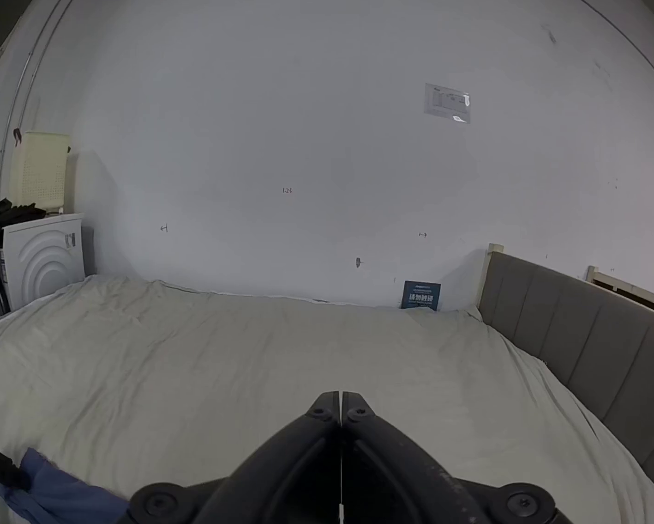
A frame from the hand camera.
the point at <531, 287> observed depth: 692 millimeters
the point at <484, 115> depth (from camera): 977 millimeters
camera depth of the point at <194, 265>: 1199 millimeters
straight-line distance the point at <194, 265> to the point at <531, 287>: 1429 millimeters
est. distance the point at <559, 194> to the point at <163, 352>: 1823 millimeters
